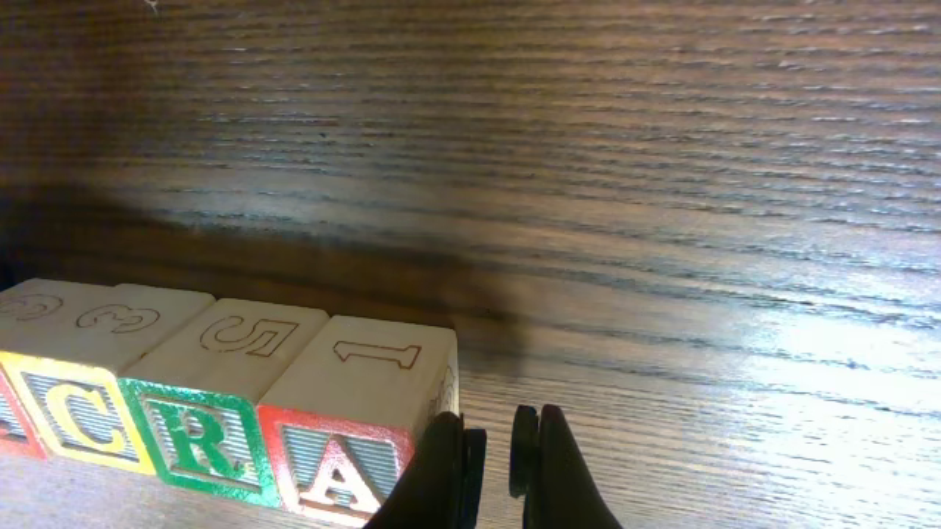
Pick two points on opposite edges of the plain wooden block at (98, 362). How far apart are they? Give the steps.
Physical span ≈ 3.9 cm
Endpoints: (87, 460), (108, 286)
Apparent span = √((108 − 87)² + (460 − 286)²) = 175 px
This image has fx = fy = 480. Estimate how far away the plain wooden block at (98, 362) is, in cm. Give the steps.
Distance from the camera = focal length × physical span / apparent span = 480 × 3.9 / 175 = 10.7 cm
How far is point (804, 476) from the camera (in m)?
0.10
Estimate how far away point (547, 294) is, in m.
0.10
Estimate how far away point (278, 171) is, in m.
0.10
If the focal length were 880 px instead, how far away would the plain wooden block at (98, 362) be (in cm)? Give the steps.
Distance from the camera = focal length × physical span / apparent span = 880 × 3.9 / 175 = 19.6 cm
